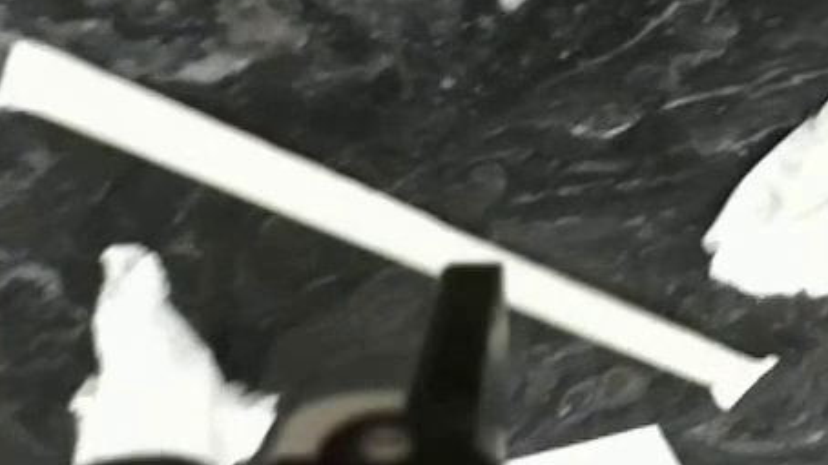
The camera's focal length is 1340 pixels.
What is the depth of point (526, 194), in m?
0.399
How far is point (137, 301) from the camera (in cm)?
41.6
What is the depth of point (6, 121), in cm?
36.8
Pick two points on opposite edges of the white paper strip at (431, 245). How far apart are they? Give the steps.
True size: about 25.9 cm
Opposite edges: (4, 70), (756, 379)
Size in the image = sqrt((756 - 4)^2 + (379 - 70)^2) = 813 px
